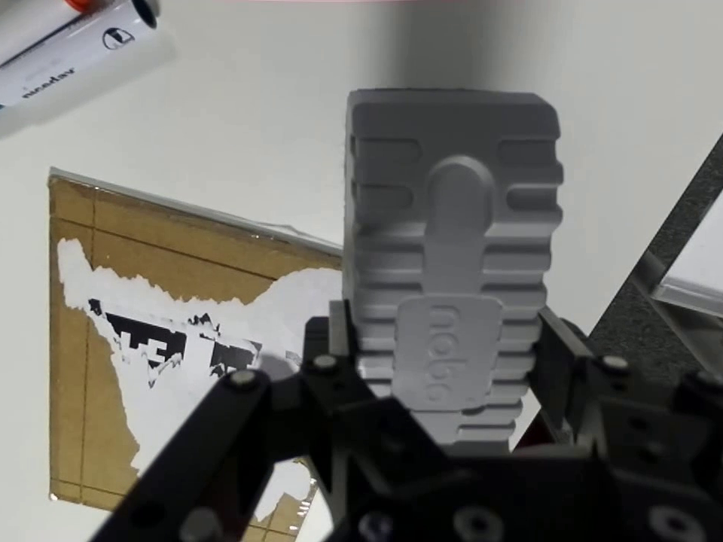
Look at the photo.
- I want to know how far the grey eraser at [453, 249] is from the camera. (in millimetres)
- 142 millimetres
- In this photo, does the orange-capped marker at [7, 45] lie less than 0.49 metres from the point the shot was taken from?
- Yes
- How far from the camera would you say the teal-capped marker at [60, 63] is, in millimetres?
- 237 millimetres
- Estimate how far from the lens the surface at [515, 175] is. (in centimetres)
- 13.8 centimetres
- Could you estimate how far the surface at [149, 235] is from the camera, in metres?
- 0.296 metres
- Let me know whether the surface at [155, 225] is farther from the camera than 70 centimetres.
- No
